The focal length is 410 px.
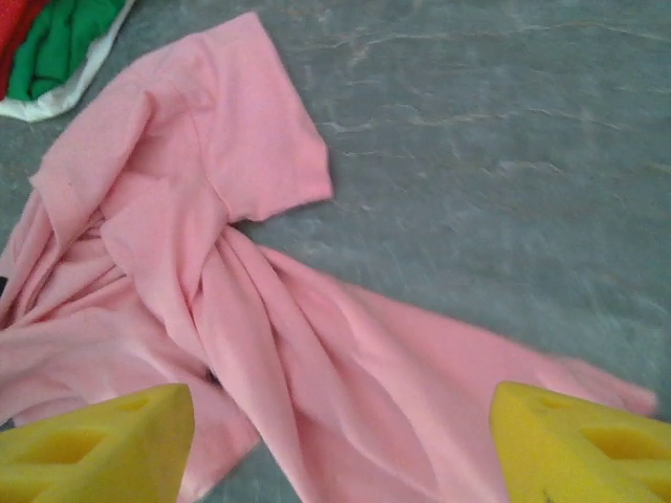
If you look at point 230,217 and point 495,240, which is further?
point 230,217

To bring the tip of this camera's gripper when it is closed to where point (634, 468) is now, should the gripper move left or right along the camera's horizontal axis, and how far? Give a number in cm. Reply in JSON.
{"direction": "right", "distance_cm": 4.1}

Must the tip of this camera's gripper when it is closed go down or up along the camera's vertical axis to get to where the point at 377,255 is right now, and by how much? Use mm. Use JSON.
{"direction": "up", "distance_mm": 31}

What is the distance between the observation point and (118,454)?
64 mm

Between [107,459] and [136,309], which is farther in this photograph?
[136,309]

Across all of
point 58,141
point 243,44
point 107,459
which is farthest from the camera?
point 243,44

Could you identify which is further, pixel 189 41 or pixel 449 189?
pixel 189 41

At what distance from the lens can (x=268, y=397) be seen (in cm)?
23.9

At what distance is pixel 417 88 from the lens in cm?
29.5

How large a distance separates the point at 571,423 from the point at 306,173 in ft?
0.808

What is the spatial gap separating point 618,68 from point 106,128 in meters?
0.361

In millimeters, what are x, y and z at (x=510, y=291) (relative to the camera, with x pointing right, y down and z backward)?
(104, 27, -250)

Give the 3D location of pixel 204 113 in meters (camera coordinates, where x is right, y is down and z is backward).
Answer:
(-0.107, -0.107, -0.324)

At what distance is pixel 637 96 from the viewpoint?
26.4 cm

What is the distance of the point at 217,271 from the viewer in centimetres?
26.3

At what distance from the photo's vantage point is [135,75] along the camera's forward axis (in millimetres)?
324

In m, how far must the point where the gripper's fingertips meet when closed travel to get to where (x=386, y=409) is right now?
0.167

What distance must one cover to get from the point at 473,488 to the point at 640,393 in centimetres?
10.6

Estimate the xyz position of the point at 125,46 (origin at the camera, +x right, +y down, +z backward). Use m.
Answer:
(-0.190, -0.179, -0.360)

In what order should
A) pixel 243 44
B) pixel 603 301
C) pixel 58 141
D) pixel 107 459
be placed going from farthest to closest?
1. pixel 243 44
2. pixel 58 141
3. pixel 603 301
4. pixel 107 459

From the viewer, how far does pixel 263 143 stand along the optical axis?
0.305 meters

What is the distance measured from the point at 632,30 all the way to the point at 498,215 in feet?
0.524

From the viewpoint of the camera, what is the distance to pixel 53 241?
29.0cm

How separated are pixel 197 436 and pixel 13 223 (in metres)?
0.240

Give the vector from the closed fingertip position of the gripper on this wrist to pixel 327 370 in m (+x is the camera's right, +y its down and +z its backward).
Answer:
(-0.008, 0.041, -0.160)

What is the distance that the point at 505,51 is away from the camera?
28.9 centimetres
